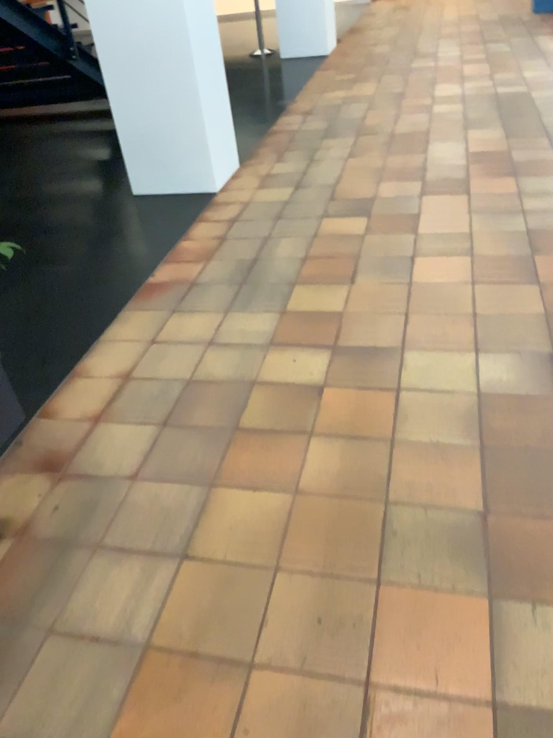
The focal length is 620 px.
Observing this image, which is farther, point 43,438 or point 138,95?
point 138,95

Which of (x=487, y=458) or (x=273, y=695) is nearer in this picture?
(x=273, y=695)

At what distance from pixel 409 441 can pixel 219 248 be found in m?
1.72

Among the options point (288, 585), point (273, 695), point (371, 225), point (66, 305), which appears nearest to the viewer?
point (273, 695)

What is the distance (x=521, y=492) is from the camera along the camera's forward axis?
165 centimetres

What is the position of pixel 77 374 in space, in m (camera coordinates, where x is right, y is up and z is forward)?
(-0.76, -0.05, 2.38)

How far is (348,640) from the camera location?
1370 mm

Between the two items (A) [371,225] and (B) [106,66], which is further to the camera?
(B) [106,66]

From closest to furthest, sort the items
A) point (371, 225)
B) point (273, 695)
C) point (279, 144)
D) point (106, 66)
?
point (273, 695) → point (371, 225) → point (106, 66) → point (279, 144)

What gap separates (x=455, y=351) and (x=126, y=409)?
1178mm

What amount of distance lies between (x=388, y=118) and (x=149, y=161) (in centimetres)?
207

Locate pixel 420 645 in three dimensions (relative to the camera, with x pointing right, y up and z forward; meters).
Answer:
(0.31, -0.62, 1.34)

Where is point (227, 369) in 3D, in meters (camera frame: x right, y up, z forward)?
(-0.18, -0.03, 2.29)

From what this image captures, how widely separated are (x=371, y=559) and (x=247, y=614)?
0.33m

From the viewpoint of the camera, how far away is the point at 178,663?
4.50ft

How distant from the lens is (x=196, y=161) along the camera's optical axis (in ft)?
12.4

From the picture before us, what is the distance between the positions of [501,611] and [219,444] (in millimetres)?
935

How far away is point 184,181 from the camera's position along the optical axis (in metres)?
3.86

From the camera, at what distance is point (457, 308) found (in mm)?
2451

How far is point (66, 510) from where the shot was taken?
5.89ft

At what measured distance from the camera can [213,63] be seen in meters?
3.68

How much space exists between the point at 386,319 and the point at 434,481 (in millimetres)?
867

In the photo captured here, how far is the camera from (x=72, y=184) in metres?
4.45
